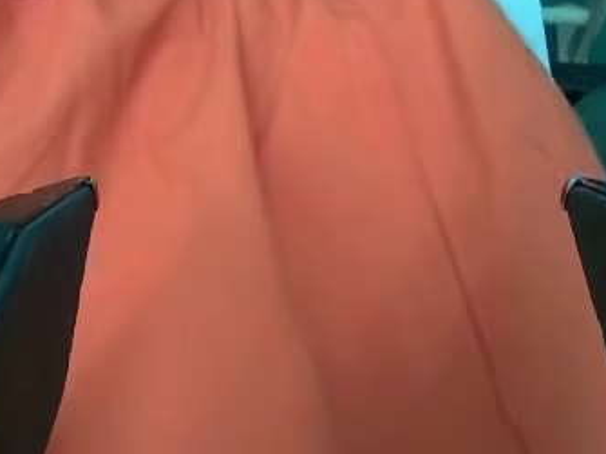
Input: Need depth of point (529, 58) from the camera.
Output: 7.5 in
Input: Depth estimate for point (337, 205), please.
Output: 6.9 in
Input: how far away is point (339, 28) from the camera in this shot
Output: 7.6 in
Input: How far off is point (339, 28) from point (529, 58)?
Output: 2.0 in
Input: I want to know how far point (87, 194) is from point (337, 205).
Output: 3.3 in
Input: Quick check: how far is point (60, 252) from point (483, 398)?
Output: 4.0 in
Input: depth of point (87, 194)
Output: 3.9 in
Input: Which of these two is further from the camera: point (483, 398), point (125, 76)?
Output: Point (125, 76)
